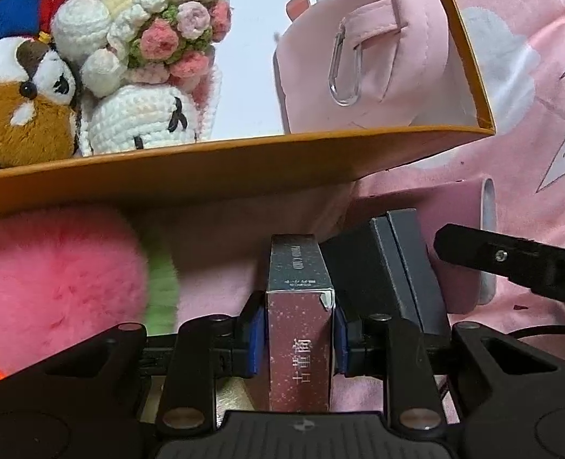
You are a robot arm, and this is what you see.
From the lens, the pink pouch at pixel x=355, y=61 is about 17.4cm away.
The red-panda plush at pixel x=15, y=99 lies at roughly 12.7cm from the camera.
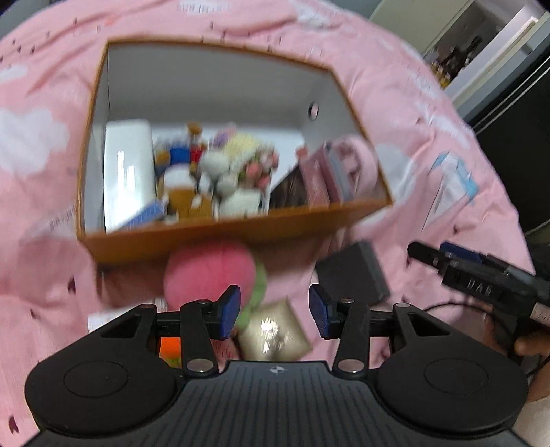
From the lens, pixel x=254, y=151 is about 24.3cm away.
The box at pixel x=220, y=233 lies at roughly 19.7cm from the camera.
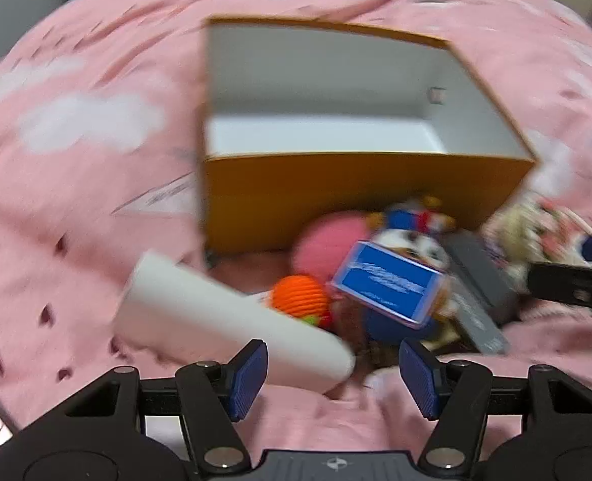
From the lens, the white tube at pixel x=228, y=325 is about 21.8cm away.
The orange ball at pixel x=301, y=294 lies at roughly 26.7cm from the camera.
